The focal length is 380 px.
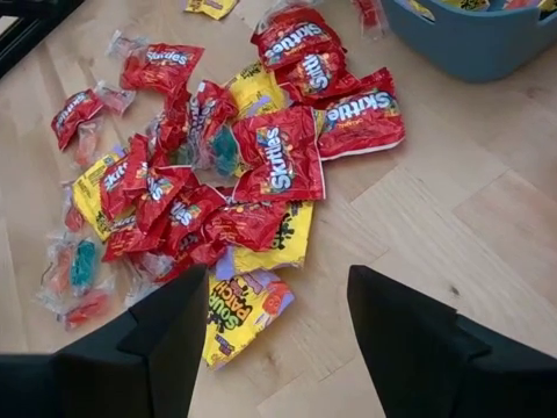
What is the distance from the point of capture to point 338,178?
0.304m

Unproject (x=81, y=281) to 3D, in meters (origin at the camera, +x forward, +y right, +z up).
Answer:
(0.346, -0.190, -0.070)

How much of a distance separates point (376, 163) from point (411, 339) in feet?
0.771

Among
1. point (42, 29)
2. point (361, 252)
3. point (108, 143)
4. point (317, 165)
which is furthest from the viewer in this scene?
point (42, 29)

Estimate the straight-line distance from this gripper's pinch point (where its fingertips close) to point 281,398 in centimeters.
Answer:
18.1

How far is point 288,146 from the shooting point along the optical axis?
30.6 cm

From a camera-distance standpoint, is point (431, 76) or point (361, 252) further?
point (431, 76)

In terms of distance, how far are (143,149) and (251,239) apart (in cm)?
16.4

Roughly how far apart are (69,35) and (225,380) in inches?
22.24

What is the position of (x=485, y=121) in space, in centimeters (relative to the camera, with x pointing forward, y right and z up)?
(28.2, 14.7, 6.3)

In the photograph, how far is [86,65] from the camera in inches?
19.77

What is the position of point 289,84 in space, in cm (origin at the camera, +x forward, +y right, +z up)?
(33.4, 0.9, 10.9)

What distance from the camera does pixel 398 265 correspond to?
10.36 inches

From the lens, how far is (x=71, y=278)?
0.352 m

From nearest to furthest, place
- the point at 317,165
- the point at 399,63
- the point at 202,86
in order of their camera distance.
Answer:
1. the point at 317,165
2. the point at 399,63
3. the point at 202,86

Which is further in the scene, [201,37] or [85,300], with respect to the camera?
[201,37]

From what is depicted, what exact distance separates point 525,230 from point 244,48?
0.307 meters

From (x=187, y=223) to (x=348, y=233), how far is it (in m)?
0.130

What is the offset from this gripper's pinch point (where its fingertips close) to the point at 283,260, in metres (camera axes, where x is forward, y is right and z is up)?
(0.161, 0.002, -0.017)

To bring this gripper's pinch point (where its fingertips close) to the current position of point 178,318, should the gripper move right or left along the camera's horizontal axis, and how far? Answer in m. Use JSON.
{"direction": "left", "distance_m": 0.020}

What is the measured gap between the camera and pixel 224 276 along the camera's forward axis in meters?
0.288

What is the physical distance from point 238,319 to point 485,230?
17.6cm

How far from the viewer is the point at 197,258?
0.988 ft

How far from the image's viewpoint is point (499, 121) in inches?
10.96

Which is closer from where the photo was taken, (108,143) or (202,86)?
(202,86)

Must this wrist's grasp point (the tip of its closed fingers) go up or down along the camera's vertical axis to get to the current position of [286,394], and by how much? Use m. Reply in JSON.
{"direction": "down", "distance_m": 0.106}

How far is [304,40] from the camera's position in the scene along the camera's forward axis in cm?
34.5
